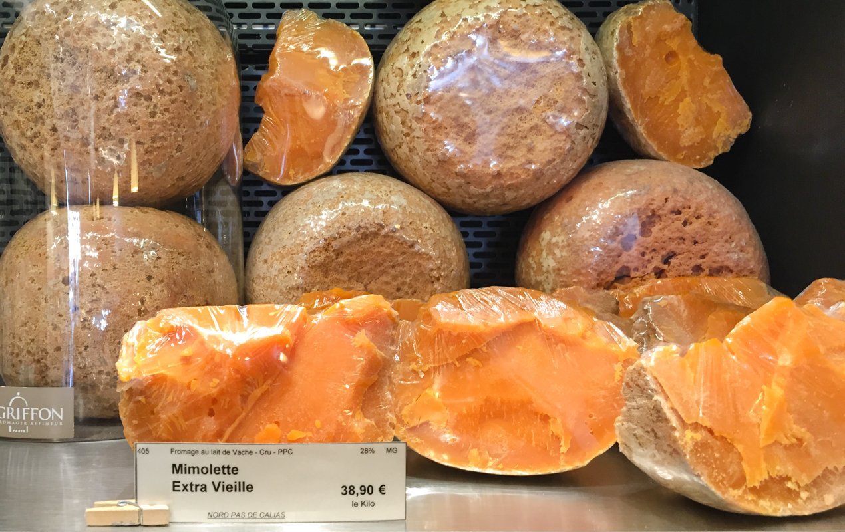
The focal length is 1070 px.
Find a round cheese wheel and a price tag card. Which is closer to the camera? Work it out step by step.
Round cheese wheel: at (638, 231), depth ≈ 85.7 cm
Price tag card: at (272, 482), depth ≈ 60.9 cm
Compare the depths: 60.9 < 85.7
Answer: price tag card
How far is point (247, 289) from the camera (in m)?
0.864
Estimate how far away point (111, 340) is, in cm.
73.7
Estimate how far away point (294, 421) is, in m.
0.657
